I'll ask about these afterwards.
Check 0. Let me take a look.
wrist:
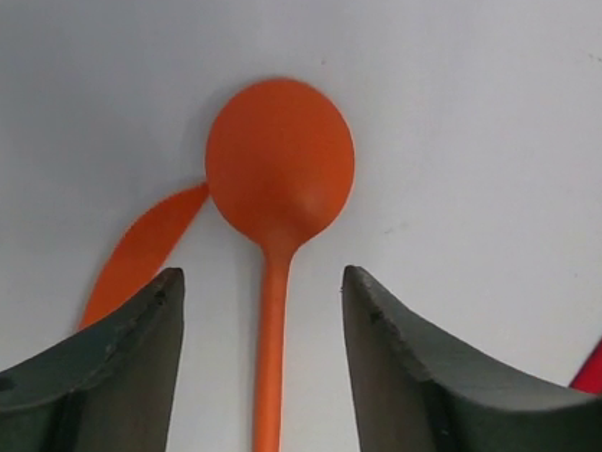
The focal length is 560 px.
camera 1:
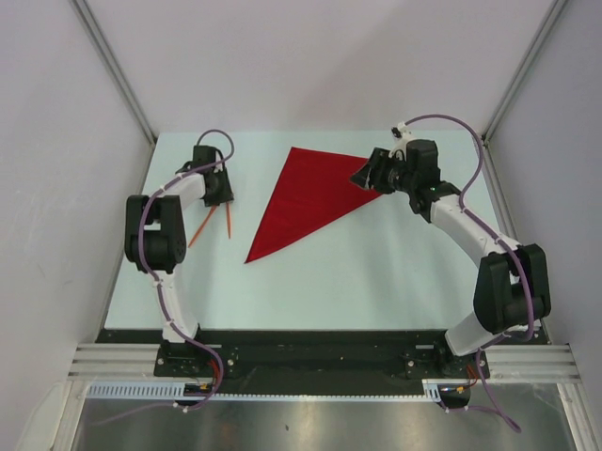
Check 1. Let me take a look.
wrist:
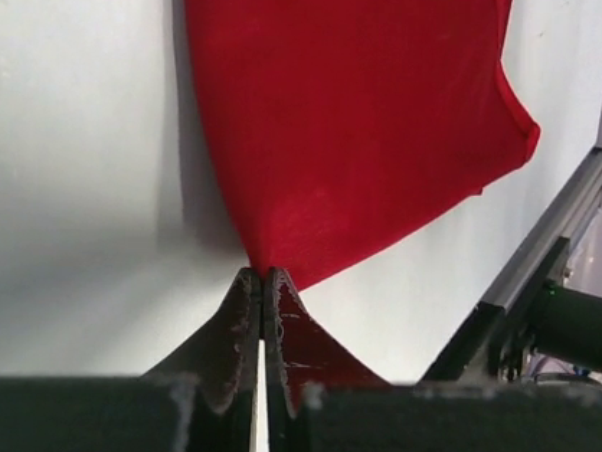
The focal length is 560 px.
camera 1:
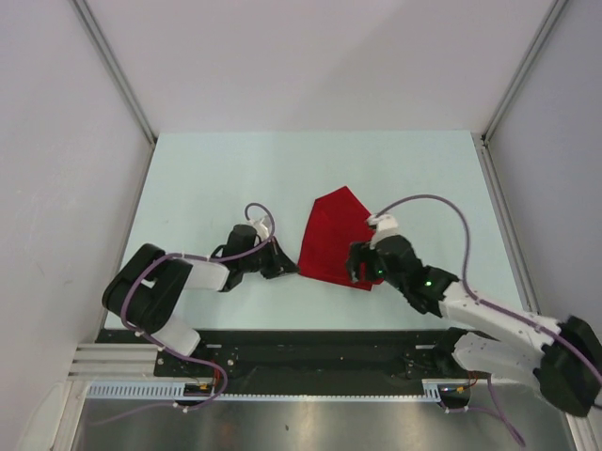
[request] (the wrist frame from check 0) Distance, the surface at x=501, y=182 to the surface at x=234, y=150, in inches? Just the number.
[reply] 3.3
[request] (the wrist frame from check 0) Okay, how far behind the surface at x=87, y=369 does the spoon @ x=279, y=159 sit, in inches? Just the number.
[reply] 2.8
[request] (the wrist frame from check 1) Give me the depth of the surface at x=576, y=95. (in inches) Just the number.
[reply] 20.1
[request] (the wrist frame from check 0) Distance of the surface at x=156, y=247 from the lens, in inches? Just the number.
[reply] 6.2
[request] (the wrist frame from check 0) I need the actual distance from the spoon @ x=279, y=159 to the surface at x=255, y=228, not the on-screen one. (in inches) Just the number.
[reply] 0.8
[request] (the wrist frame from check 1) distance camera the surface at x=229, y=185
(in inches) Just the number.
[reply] 5.9
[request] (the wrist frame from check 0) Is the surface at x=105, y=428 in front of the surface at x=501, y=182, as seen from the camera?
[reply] yes
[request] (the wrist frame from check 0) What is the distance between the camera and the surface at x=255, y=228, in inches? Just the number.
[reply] 6.0
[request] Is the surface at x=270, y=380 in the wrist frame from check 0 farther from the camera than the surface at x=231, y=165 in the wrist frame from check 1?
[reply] yes
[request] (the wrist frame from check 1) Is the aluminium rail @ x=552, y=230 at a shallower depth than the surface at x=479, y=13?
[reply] no
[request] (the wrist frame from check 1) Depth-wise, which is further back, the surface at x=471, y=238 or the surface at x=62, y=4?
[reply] surface at x=471, y=238
